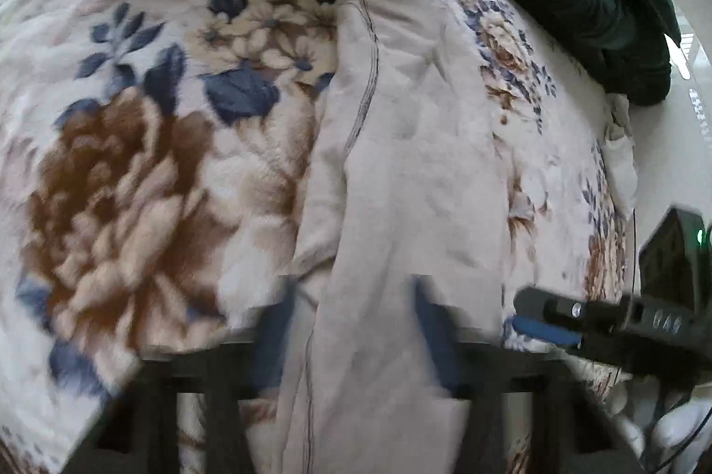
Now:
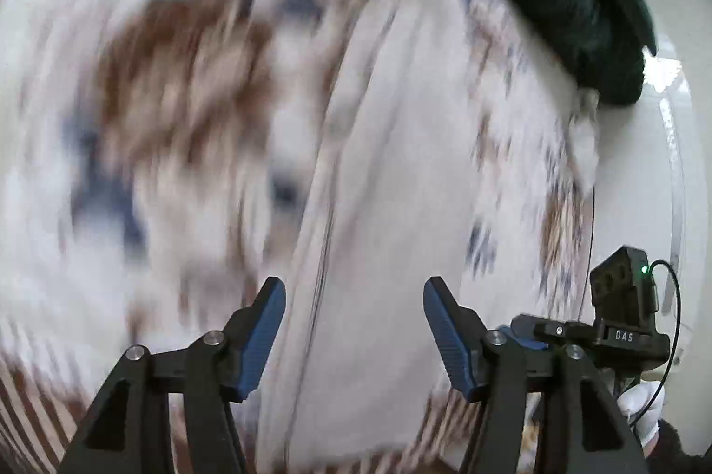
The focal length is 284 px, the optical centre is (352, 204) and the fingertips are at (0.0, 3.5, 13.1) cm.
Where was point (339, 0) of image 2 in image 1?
[301, 49]
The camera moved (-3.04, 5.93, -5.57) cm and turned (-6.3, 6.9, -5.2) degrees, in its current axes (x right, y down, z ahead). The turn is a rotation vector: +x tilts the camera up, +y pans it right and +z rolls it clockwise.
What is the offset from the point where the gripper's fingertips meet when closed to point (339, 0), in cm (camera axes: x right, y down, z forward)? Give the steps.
Same point in image 1: (301, 49)
Lens distortion: large, but it mostly cancels out here
With the camera's turn undone = (301, 49) rotated by (6.3, -6.9, 5.2) degrees = (277, -6)
Parallax in x = 277 - 339 = -62 px
Pixels from centre = 277 - 352 = -75 px
Depth = (focal length × move right - pixels from centre × move ahead) / parallax = (284 × (-3.04) - (-75) × (-5.57)) / (-62) = (-863.36 - 417.75) / (-62) = -1281.11 / (-62) = 20.7 cm
Right of the camera ≈ -1.2 cm
Down from the camera ≈ -18.4 cm
Offset = (right, down, depth) - fingertips = (-1.2, -18.4, 20.7) - (0.0, 3.5, 13.1) = (-1.2, -21.9, 7.6) cm
Between the fingers? no
